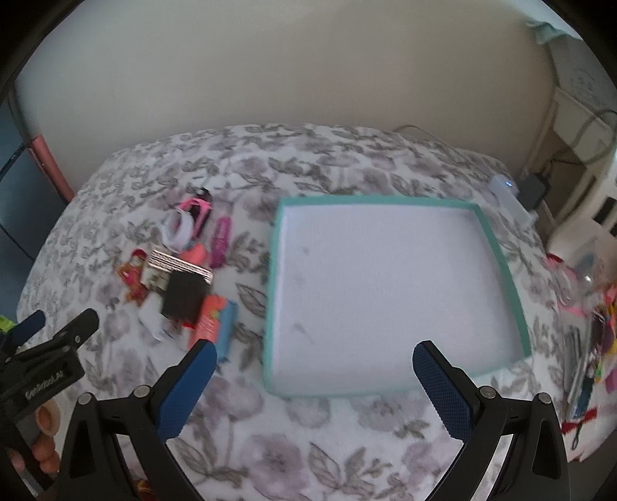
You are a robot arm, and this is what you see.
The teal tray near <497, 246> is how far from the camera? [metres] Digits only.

0.248

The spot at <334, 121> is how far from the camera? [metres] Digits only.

0.475

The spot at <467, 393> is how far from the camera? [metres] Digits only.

0.061

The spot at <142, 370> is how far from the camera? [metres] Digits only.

0.216

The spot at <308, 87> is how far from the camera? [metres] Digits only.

0.415

